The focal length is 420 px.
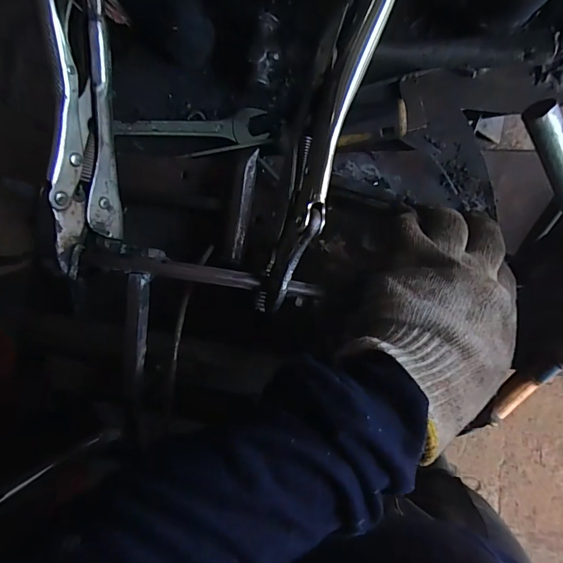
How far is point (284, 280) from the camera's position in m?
0.239

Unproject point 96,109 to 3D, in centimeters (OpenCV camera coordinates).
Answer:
(-11.1, -10.3, 25.0)

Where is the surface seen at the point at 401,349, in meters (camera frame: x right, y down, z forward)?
(0.063, 0.036, 0.219)

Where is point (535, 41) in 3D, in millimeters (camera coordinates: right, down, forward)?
(180, -170, 295)

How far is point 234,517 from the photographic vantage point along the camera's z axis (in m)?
0.171

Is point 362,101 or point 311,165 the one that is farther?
point 362,101

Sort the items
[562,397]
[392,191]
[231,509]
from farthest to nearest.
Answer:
[562,397] > [392,191] > [231,509]

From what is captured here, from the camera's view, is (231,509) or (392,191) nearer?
(231,509)

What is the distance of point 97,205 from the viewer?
0.261m

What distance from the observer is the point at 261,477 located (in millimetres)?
181

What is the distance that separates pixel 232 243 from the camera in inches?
13.40

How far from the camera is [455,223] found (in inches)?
10.47

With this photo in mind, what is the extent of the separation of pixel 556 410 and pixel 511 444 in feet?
0.474

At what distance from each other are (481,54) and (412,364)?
24.7cm

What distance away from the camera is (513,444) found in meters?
1.100

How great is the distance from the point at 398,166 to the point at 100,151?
22.2 centimetres

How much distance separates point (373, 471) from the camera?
0.186 meters

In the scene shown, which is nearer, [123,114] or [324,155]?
[324,155]

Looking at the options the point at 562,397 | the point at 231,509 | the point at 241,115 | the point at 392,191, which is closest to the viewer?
the point at 231,509

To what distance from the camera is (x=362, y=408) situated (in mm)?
192

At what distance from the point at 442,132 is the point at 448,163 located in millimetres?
27

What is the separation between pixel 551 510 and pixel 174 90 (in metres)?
1.311

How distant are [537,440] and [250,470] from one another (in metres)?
1.182
